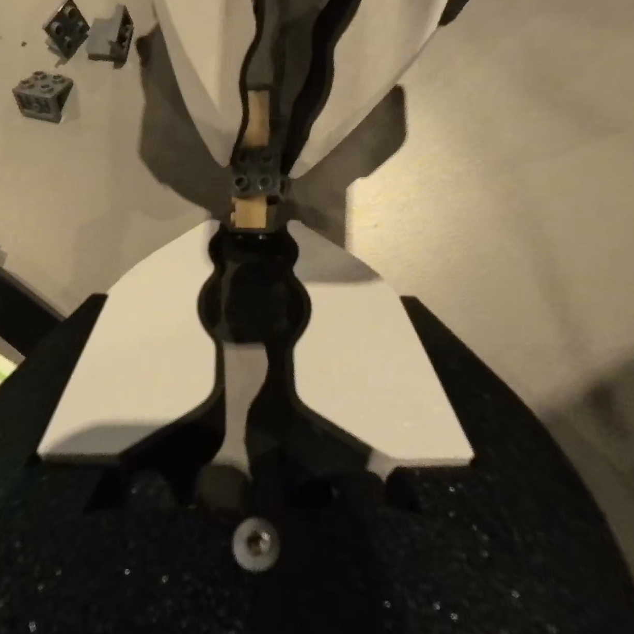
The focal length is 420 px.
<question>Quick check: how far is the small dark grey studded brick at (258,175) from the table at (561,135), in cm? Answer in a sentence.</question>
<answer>The distance separating the small dark grey studded brick at (258,175) and the table at (561,135) is roughly 11 centimetres.</answer>
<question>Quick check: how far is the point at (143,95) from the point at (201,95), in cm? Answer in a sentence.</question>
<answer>The distance separating the point at (143,95) and the point at (201,95) is roughly 6 centimetres.</answer>
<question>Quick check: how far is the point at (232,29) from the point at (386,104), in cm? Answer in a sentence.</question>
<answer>The distance separating the point at (232,29) and the point at (386,104) is roughly 8 centimetres.</answer>
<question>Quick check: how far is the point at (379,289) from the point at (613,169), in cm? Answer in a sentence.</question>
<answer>The distance separating the point at (379,289) and the point at (613,169) is roughly 11 centimetres.</answer>
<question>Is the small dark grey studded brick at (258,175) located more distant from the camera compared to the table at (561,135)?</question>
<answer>no</answer>
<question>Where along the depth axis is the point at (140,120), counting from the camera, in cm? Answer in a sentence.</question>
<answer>Measured from the camera, the point at (140,120) is 14 centimetres away.</answer>
